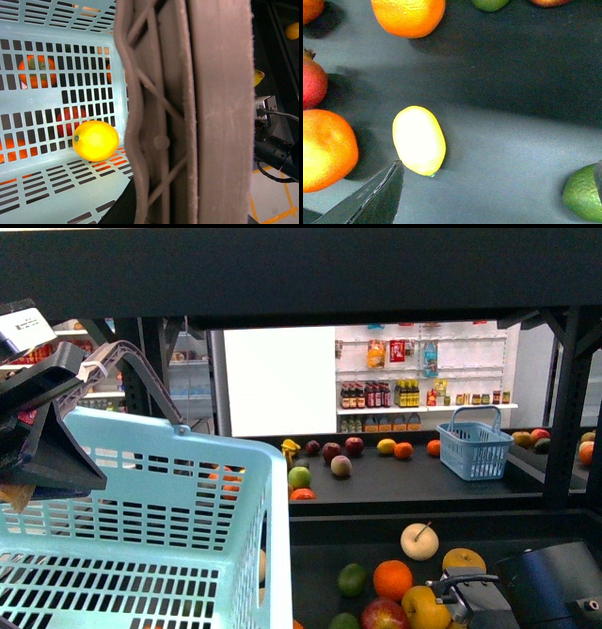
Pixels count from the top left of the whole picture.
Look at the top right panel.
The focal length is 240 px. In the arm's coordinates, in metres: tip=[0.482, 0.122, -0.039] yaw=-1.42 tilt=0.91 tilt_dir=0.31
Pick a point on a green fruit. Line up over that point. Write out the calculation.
Green fruit: pixel (589, 193)
Spot straight below the gripper: (512, 193)
Offset right in the image ≈ 0.067 m
Offset up in the image ≈ -0.002 m
Image right, in the arm's axes = (cos(yaw), sin(yaw)) = (cos(-1.42), sin(-1.42)) = (0.150, -0.989)
Image up, in the arm's axes = (-sin(yaw), cos(yaw)) = (0.989, 0.150)
Move = offset right · image right + offset up · image up = 0.067 · (0.150, -0.989) + (-0.002) · (0.989, 0.150) = (0.008, -0.067) m
Goal = tip + move = (0.482, 0.122) + (0.008, -0.067) = (0.490, 0.055) m
Distance to move = √(0.008² + (-0.067)²) = 0.067 m
Lined up before the move (within 0.02 m)? 0.067 ≥ 0.02, so no
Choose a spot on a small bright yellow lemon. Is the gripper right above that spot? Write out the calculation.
Small bright yellow lemon: pixel (419, 140)
Spot straight below the gripper: (512, 193)
Offset right in the image ≈ -0.093 m
Offset up in the image ≈ 0.049 m
Image right, in the arm's axes = (cos(yaw), sin(yaw)) = (cos(-1.42), sin(-1.42)) = (0.150, -0.989)
Image up, in the arm's axes = (-sin(yaw), cos(yaw)) = (0.989, 0.150)
Move = offset right · image right + offset up · image up = -0.093 · (0.150, -0.989) + 0.049 · (0.989, 0.150) = (0.035, 0.099) m
Goal = tip + move = (0.482, 0.122) + (0.035, 0.099) = (0.517, 0.221) m
Distance to move = √(0.035² + 0.099²) = 0.105 m
Lined up (within 0.02 m)? 0.105 ≥ 0.02, so no
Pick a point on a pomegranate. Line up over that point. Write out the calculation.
Pomegranate: pixel (306, 80)
Spot straight below the gripper: (512, 193)
Offset right in the image ≈ -0.255 m
Offset up in the image ≈ 0.132 m
Image right, in the arm's axes = (cos(yaw), sin(yaw)) = (cos(-1.42), sin(-1.42)) = (0.150, -0.989)
Image up, in the arm's axes = (-sin(yaw), cos(yaw)) = (0.989, 0.150)
Move = offset right · image right + offset up · image up = -0.255 · (0.150, -0.989) + 0.132 · (0.989, 0.150) = (0.092, 0.272) m
Goal = tip + move = (0.482, 0.122) + (0.092, 0.272) = (0.574, 0.394) m
Distance to move = √(0.092² + 0.272²) = 0.287 m
Lined up before the move (within 0.02 m)? 0.287 ≥ 0.02, so no
